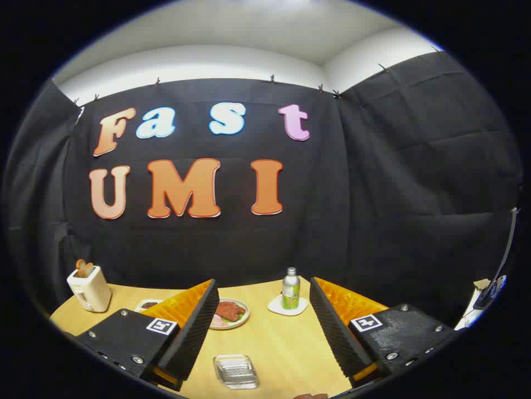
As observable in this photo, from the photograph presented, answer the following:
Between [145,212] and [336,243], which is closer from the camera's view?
[145,212]

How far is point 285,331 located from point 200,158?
0.841m

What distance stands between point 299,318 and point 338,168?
0.828m

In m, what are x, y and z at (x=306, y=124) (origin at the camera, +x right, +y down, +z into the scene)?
(0.230, -0.487, 0.928)

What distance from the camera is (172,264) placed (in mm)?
716

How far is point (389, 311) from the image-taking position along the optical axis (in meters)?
0.059

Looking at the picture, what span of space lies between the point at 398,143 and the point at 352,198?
443 millimetres

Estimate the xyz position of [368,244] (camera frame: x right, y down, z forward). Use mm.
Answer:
(536, 263, 810)

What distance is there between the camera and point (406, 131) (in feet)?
1.912

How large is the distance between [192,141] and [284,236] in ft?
2.233

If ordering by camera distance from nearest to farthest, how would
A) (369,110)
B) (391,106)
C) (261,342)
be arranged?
1. (261,342)
2. (391,106)
3. (369,110)

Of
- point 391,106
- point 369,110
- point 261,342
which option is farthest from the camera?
point 369,110

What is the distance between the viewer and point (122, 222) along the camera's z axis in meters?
0.655

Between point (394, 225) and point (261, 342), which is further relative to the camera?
point (394, 225)

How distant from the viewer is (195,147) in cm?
76.6

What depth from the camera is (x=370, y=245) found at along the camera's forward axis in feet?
2.597

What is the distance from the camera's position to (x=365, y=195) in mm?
845

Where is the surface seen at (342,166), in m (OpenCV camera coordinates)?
(0.419, -0.210, 0.918)

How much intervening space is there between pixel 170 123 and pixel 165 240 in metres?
0.642

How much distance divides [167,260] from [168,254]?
3.6cm

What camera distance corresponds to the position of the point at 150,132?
0.701m

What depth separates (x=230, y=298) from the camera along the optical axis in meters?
0.618

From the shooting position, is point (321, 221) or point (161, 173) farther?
point (321, 221)
